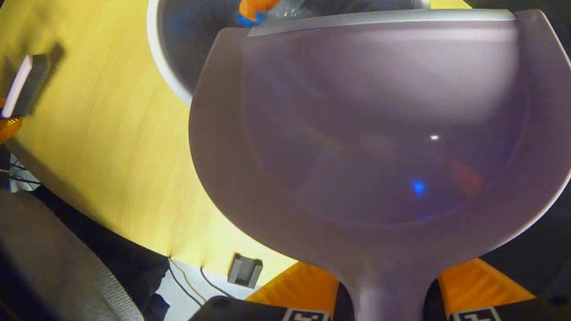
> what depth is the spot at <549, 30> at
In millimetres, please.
It's roughly 87mm from the lens.
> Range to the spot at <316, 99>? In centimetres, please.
About 16.8cm.
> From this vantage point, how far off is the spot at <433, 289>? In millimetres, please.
87mm or so.
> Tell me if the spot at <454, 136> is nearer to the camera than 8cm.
Nope.
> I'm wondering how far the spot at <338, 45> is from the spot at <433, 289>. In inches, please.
roughly 5.9in
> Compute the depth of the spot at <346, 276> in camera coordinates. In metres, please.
0.105m or so.
